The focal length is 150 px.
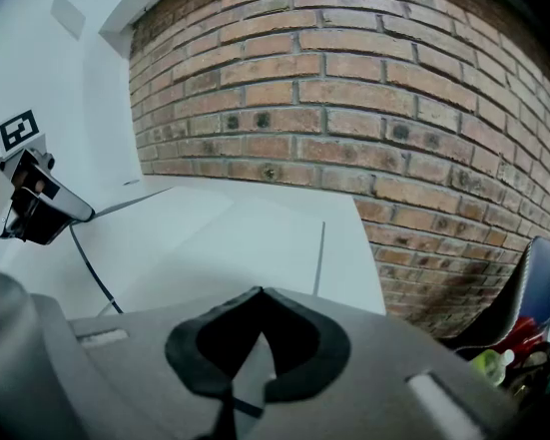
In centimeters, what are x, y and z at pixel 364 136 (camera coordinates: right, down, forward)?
(18.4, -16.6, 26.0)

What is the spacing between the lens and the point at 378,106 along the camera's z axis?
222 millimetres

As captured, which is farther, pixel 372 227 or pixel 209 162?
pixel 209 162

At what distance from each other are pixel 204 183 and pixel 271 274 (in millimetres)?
342

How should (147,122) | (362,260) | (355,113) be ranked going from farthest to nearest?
1. (147,122)
2. (355,113)
3. (362,260)

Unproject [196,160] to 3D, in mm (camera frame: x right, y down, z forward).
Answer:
(-237, -182, 402)

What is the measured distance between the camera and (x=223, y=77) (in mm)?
266

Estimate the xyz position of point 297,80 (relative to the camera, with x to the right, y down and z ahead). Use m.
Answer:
(0.053, -0.283, 0.240)

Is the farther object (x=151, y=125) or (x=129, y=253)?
(x=151, y=125)

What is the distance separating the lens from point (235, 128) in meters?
0.33

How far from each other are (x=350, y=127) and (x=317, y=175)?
0.12 meters

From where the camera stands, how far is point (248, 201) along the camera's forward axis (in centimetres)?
27.9

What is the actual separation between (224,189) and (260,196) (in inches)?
3.88

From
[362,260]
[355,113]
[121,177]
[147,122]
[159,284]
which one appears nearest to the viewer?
[159,284]

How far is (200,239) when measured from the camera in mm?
173

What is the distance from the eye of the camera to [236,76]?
260mm

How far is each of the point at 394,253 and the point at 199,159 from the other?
617 millimetres

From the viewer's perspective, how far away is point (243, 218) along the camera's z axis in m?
0.23

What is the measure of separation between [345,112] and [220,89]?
296 mm

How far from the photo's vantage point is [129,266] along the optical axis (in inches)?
5.03

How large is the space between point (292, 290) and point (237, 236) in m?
0.09

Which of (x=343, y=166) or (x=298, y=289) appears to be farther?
(x=343, y=166)

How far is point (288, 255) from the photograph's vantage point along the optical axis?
16.2cm
